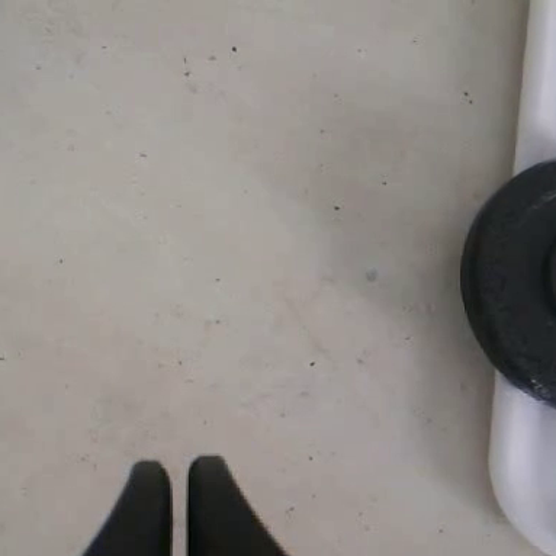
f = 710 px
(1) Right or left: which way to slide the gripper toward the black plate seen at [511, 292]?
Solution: right
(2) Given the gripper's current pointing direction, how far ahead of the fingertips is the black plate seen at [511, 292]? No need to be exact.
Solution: around 0.13 m
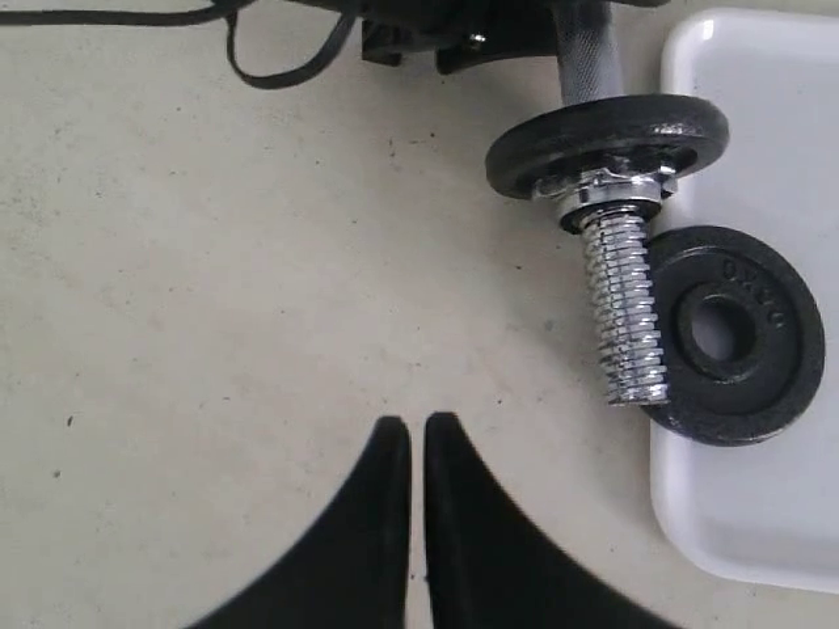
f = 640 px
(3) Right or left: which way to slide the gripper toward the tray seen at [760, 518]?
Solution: right
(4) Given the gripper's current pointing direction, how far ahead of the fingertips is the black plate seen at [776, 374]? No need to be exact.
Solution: around 0.14 m
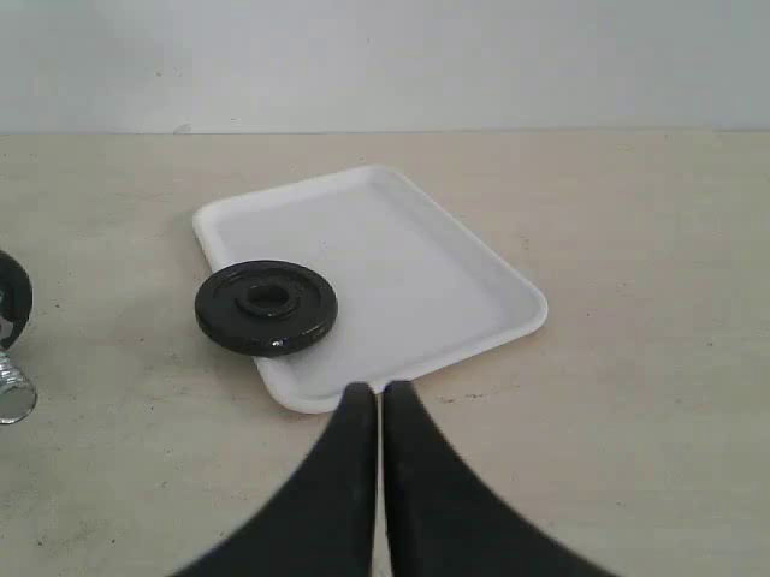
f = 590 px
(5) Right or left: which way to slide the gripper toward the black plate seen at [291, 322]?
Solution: left
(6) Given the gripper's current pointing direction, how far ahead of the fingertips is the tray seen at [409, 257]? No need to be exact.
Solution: around 0.34 m
